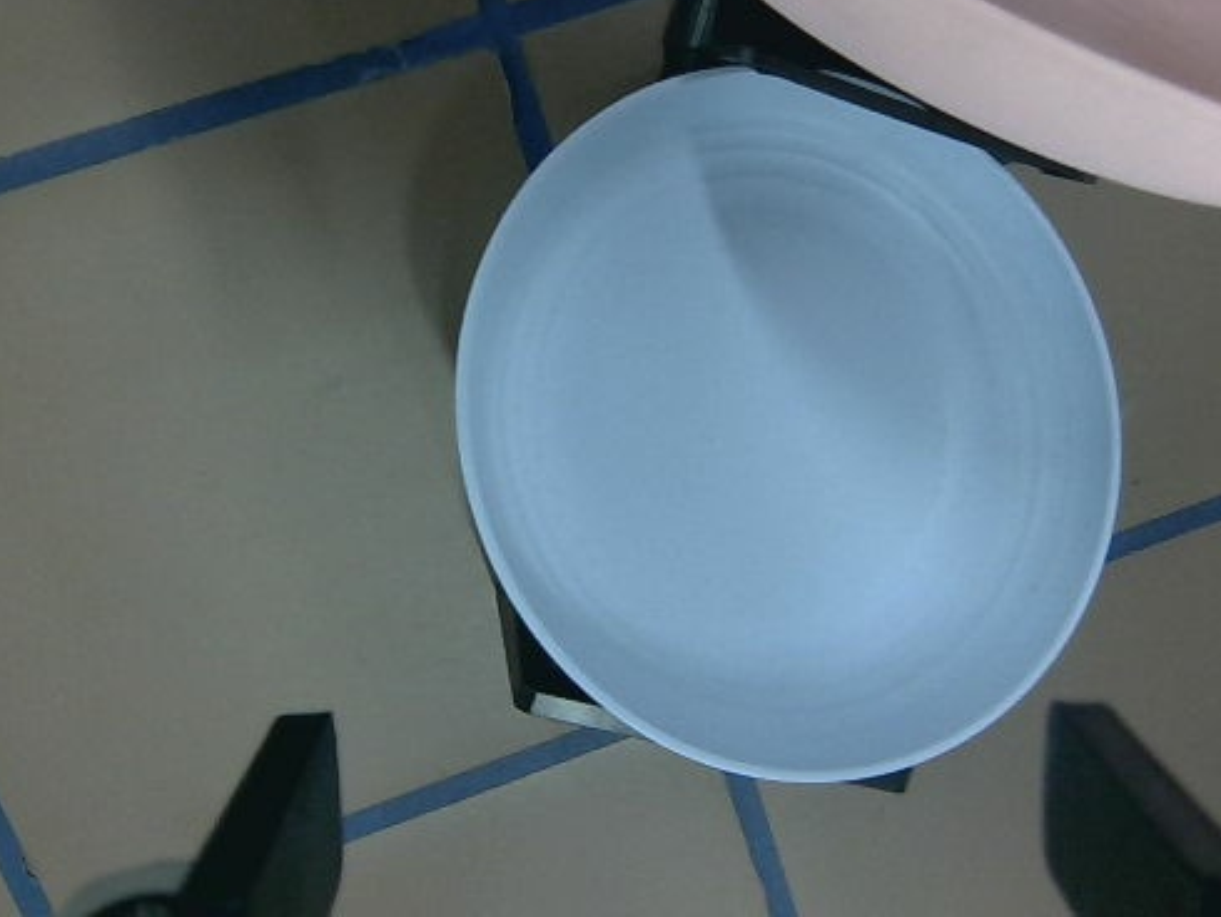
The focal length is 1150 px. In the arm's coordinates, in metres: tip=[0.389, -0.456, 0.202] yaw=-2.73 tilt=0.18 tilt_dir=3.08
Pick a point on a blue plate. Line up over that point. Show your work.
Blue plate: at (786, 467)
Spot straight below the gripper: (534, 402)
Error right in the image ≈ 0.078 m
Error up in the image ≈ -0.025 m
Image right, in the arm's axes = (cos(yaw), sin(yaw)) = (cos(-2.73), sin(-2.73)) = (-0.916, -0.400)
Image up, in the arm's axes = (-sin(yaw), cos(yaw)) = (0.400, -0.916)
Move = error right × image right + error up × image up = 0.078 × (-0.916, -0.400) + (-0.025) × (0.400, -0.916) = (-0.081, -0.008) m
New position = tip + move = (0.389, -0.456) + (-0.081, -0.008) = (0.308, -0.464) m
Distance to move = √((-0.081)² + (-0.008)²) = 0.081 m
Lined up before the move (within 0.02 m)? 0.081 ≥ 0.02, so no
